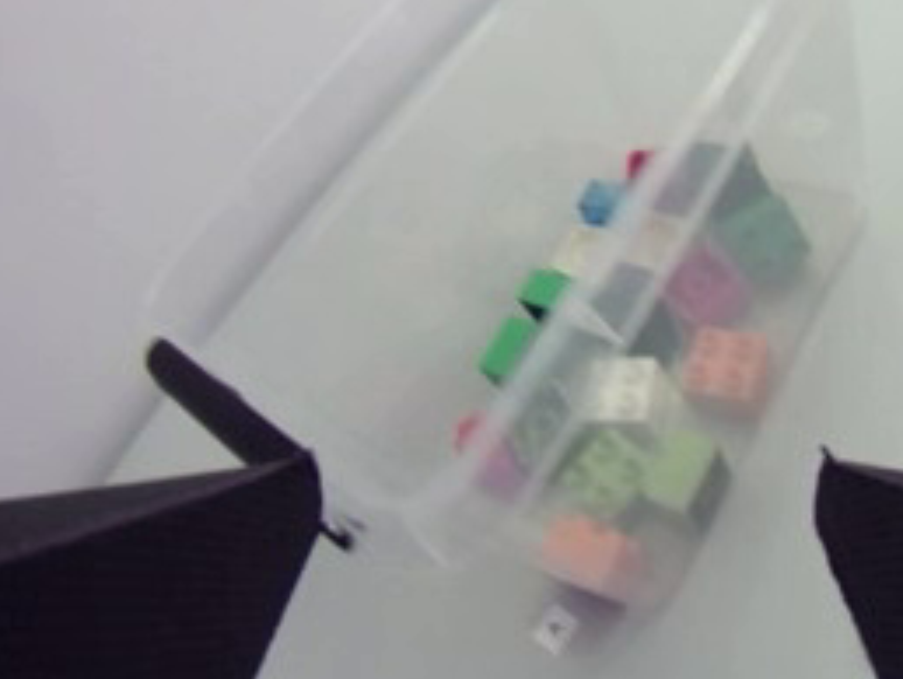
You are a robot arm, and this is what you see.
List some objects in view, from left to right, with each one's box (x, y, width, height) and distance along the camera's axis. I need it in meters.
green toy block: [480, 315, 59, 70]; 0.377 m
green toy block: [518, 266, 52, 56]; 0.393 m
red toy block: [539, 514, 105, 88]; 0.232 m
green toy block: [556, 430, 88, 92]; 0.226 m
green toy block: [640, 430, 88, 102]; 0.275 m
pink toy block: [665, 242, 84, 84]; 0.242 m
red toy block: [679, 329, 91, 87]; 0.278 m
green toy block: [710, 192, 98, 95]; 0.270 m

